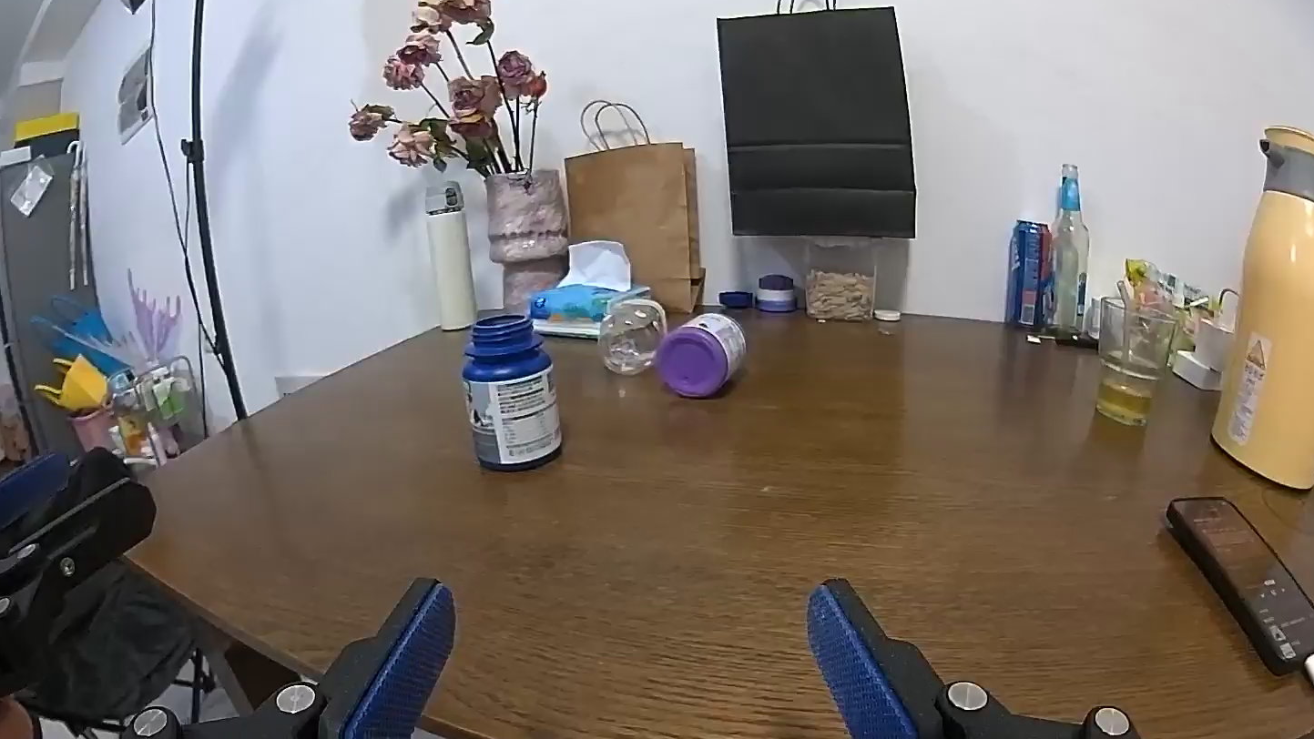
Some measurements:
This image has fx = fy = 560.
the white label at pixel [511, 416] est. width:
6.0 cm
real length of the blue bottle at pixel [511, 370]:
10.5 cm
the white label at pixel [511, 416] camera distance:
36.3 cm
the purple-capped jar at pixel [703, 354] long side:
8.6 cm
